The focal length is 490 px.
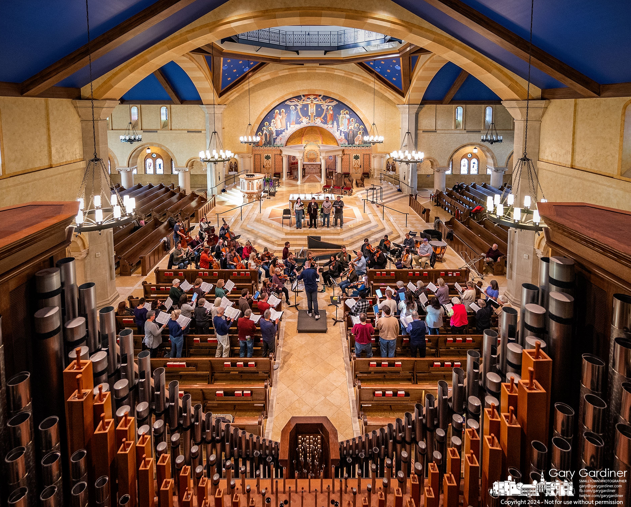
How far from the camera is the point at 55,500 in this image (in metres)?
3.47

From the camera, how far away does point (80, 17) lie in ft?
26.1

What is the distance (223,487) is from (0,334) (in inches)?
126

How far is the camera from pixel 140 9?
932cm

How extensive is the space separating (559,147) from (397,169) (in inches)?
771

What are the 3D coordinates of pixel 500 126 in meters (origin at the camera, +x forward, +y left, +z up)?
(28.86, -10.84, 7.43)

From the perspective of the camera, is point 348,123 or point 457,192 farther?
point 348,123

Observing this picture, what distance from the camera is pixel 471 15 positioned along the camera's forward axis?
945 cm

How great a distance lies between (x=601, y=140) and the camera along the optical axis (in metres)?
9.55

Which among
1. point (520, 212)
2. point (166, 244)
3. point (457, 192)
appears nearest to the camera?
point (520, 212)

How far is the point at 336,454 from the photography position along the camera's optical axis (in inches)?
227

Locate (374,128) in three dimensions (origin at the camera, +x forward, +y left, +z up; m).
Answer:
(31.17, -3.72, 7.91)

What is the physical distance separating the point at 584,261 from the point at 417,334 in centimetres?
530

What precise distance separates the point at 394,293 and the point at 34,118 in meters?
8.18

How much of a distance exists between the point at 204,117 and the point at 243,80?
348 centimetres

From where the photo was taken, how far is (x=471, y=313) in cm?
1039

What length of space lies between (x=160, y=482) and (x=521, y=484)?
3.00m

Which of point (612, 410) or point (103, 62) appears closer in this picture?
point (612, 410)

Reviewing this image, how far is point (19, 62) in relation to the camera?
8129 millimetres

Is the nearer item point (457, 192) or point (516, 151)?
point (516, 151)

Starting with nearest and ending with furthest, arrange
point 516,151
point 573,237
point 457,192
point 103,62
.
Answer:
point 573,237 < point 103,62 < point 516,151 < point 457,192

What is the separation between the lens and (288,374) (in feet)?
30.3

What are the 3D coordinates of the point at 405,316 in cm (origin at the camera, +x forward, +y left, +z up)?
(941, -171, -121)
